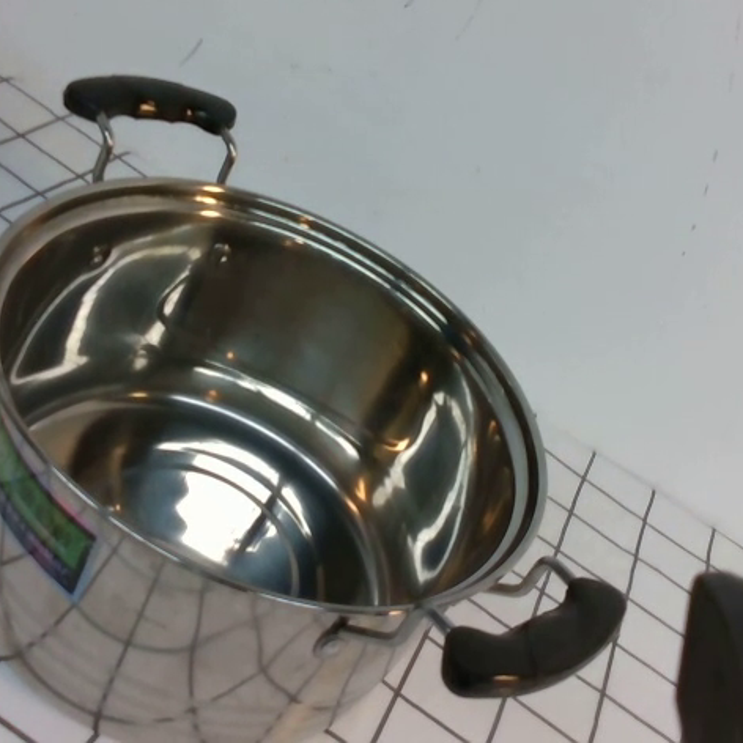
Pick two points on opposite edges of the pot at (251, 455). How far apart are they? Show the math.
True span ≈ 24.2 cm
Edge pixels: (48, 688), (417, 276)
Apparent span = √((417 - 48)² + (688 - 276)²) = 553 px
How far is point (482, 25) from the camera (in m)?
0.56
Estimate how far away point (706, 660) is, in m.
0.11
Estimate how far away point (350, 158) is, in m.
0.63
